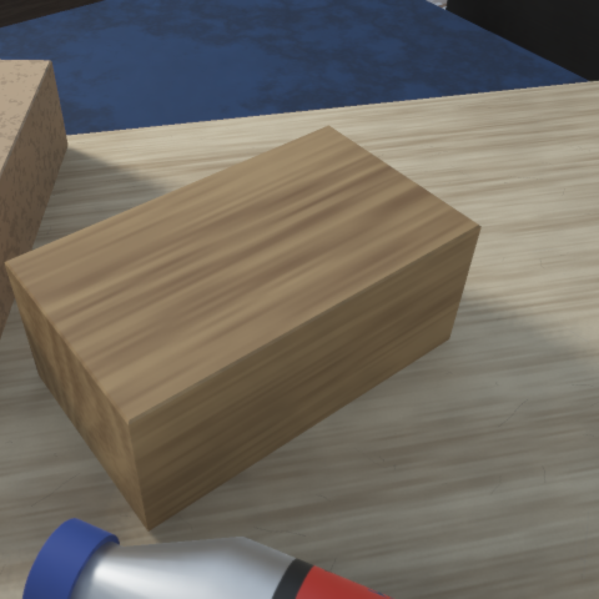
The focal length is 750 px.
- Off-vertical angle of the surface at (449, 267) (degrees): 0
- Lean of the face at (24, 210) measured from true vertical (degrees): 0
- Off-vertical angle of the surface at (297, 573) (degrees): 53
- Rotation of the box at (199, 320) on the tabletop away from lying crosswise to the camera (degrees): 39
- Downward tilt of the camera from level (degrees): 45
